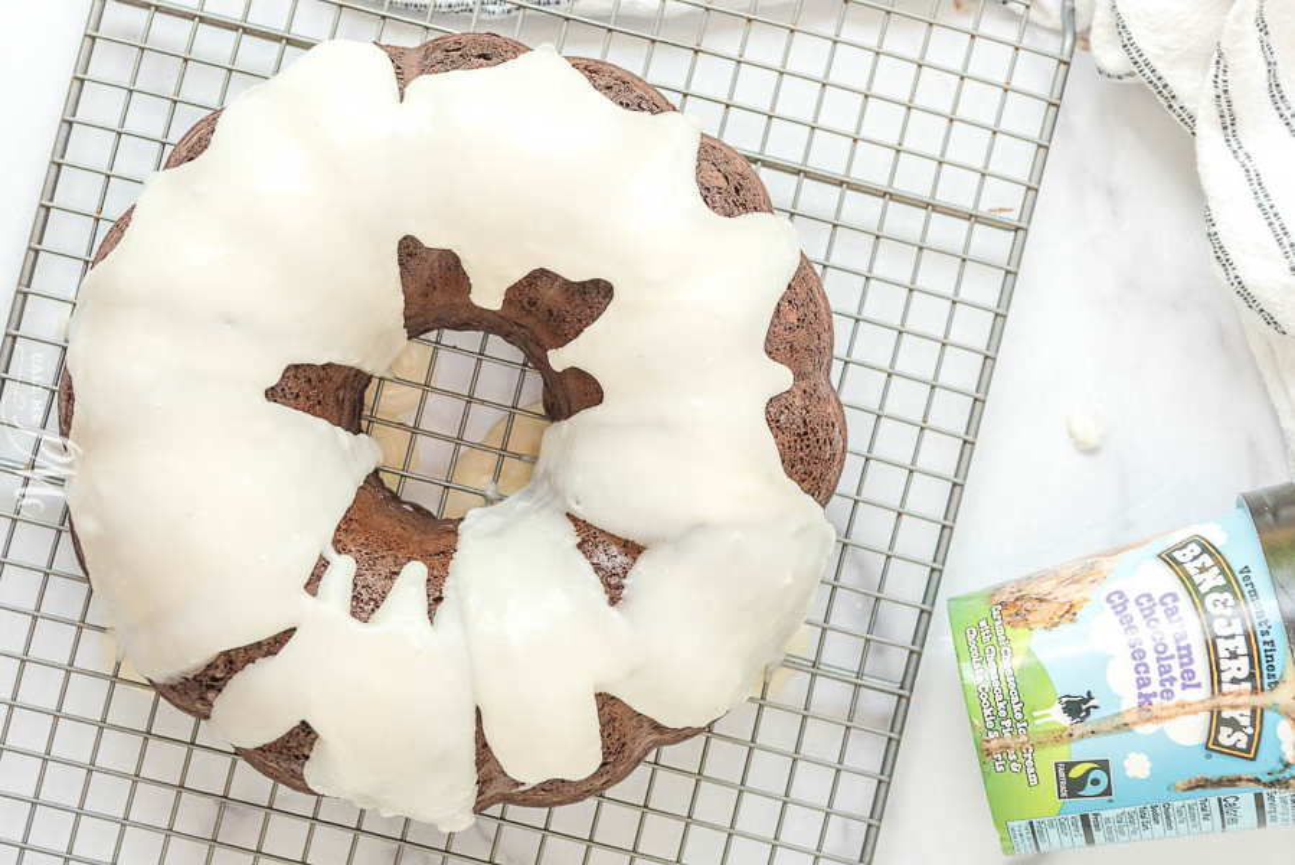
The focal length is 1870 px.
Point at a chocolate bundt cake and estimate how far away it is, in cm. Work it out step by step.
Location: (388, 518)
Opposite edges: (59, 426), (843, 449)
Size in the image = √((843 - 59)² + (449 - 426)²) = 784 px
True size ≈ 24.0 cm
Distance from the camera = focal length · true size / size in the image = 1870 · 24.0 / 784 = 57.2 cm
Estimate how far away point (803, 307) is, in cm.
58.2
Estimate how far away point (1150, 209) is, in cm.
66.1
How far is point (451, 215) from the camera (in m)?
0.557
